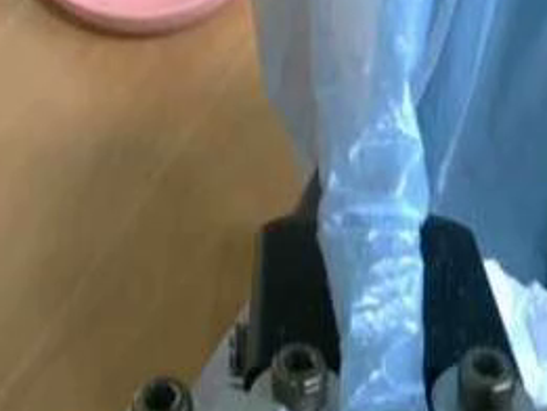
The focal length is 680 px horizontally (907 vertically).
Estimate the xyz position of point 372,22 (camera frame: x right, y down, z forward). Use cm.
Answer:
(1.5, -2.1, 10.1)

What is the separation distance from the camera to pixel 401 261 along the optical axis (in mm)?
97

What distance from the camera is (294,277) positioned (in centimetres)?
11.2

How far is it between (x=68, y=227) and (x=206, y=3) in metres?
0.145

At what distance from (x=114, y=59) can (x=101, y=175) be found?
2.63 inches

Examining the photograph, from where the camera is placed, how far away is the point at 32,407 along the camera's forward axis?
15.42 inches

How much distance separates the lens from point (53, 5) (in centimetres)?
47.8

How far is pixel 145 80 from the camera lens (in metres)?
0.465

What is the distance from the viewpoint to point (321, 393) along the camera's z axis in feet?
0.303

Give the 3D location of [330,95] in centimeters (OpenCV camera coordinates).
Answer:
(0.9, -1.3, 10.4)

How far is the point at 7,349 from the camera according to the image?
402 mm

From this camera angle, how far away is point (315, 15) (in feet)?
0.352

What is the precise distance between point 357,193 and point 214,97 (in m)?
0.373

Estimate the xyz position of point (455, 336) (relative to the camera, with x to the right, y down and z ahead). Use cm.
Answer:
(2.7, 1.5, 10.0)

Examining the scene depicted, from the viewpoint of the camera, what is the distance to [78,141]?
44.6 centimetres

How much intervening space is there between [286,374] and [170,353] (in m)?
0.325

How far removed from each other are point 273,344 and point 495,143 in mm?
167

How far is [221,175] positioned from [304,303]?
34.2 centimetres
